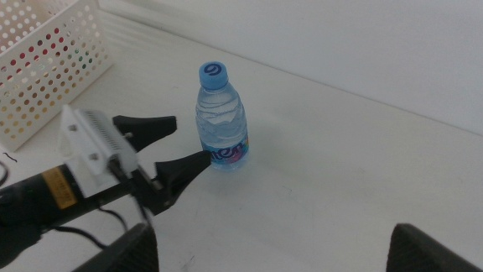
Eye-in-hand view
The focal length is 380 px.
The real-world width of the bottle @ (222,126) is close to 6.4cm.
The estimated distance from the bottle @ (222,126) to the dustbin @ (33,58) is 29.3cm.
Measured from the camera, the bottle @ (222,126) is 46.9cm away.
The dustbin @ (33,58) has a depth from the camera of 53.3cm.
